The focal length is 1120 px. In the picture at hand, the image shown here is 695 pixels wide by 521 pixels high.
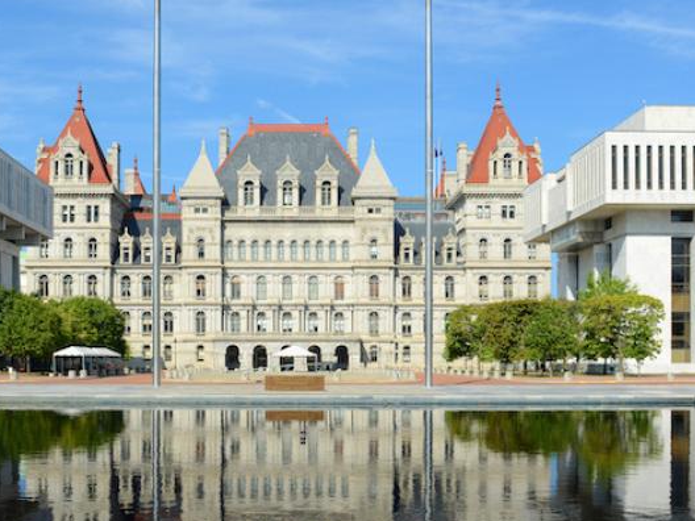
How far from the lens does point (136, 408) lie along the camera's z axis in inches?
1680

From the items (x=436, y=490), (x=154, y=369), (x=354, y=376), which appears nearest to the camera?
(x=436, y=490)

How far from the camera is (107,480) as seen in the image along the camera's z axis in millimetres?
21173

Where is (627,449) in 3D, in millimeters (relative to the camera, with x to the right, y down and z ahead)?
(6826, 4621, 27909)

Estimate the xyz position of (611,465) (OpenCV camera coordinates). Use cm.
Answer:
(562, 437, 2436)

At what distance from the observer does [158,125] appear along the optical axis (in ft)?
169

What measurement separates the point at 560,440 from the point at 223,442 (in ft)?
29.4

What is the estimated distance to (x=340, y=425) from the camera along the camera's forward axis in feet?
114

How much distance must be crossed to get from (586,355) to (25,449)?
57.7 meters

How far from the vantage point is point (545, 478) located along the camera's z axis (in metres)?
22.1

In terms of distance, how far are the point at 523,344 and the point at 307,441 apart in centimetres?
5208

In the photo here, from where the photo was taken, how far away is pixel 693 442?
97.9ft

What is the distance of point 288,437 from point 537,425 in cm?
882

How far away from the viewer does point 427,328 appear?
52.7 meters

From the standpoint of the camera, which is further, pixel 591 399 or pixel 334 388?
pixel 334 388

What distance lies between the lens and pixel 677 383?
66238mm

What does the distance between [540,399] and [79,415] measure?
18.3 metres

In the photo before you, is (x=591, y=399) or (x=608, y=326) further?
(x=608, y=326)

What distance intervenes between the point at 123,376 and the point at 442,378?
75.8ft

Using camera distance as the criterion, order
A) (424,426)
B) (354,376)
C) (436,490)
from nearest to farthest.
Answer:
1. (436,490)
2. (424,426)
3. (354,376)

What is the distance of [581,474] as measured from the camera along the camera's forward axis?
74.6 feet

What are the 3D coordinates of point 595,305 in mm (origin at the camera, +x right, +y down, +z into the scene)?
(16760, 3079, 77123)

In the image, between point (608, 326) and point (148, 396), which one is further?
point (608, 326)
